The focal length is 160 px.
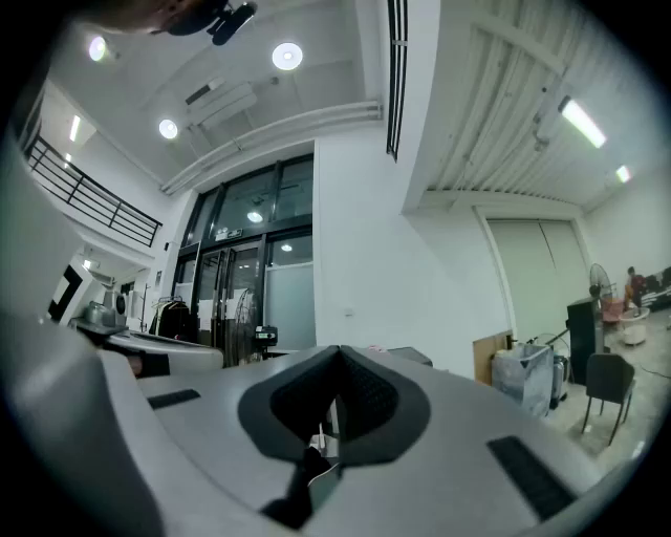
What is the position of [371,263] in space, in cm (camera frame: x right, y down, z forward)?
(37.7, -5.4, 175.5)

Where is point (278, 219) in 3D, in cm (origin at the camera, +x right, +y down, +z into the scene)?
(-106.1, -86.8, 264.4)

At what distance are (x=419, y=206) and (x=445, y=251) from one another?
656mm

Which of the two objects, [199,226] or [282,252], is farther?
[199,226]

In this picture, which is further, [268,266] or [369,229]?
[268,266]

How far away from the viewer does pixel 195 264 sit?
8.177 feet

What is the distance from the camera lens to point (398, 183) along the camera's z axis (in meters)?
1.705

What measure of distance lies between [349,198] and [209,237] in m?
3.032

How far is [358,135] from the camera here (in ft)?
8.296

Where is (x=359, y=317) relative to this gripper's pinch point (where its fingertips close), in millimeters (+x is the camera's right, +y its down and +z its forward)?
(226, 458, 1503)

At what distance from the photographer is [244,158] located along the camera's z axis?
288.4 cm

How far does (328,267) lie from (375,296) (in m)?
0.619

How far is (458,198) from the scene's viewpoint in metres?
1.667

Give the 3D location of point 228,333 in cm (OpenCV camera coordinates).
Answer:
(-173.8, 101.8, 210.4)

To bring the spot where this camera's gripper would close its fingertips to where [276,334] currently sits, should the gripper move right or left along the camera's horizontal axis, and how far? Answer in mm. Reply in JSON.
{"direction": "left", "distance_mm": 502}

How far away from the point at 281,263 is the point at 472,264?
8.593 feet

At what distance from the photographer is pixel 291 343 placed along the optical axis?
194.8 cm

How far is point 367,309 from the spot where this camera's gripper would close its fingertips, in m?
1.589

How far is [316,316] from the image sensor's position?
65.55 inches

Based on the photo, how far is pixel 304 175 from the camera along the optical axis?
2891 mm

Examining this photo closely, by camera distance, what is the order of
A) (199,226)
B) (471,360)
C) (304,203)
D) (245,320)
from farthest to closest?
1. (199,226)
2. (304,203)
3. (245,320)
4. (471,360)

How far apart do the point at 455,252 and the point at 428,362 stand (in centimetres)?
144.7

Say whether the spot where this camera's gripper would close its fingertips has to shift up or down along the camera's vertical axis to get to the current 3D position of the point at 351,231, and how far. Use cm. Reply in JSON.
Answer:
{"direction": "up", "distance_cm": 51.3}

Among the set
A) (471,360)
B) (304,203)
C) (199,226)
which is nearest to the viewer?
(471,360)

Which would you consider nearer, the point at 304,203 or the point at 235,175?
the point at 304,203

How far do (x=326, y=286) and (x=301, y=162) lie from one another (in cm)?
294.1

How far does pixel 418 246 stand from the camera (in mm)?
1725
